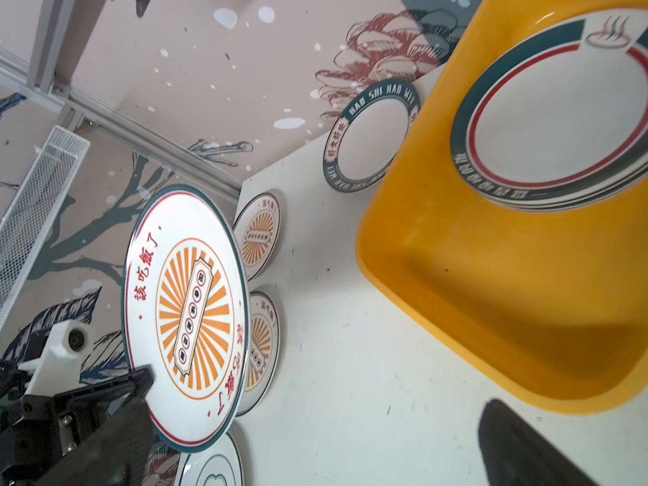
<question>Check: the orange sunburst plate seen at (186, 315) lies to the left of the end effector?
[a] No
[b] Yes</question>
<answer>b</answer>
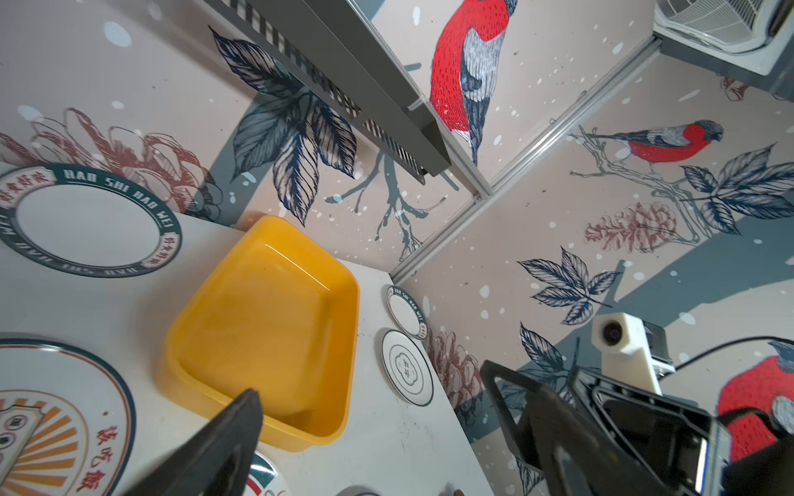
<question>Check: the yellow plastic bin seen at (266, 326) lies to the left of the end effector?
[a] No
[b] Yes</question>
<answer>b</answer>
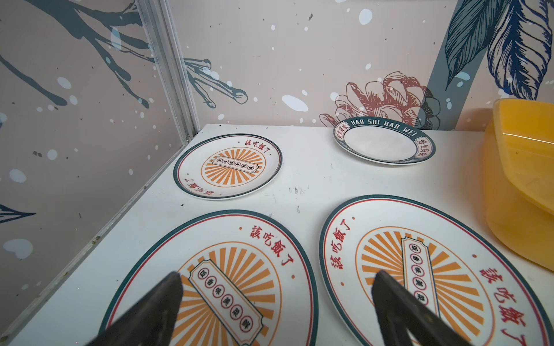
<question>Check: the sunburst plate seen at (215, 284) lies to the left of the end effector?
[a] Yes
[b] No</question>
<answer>a</answer>
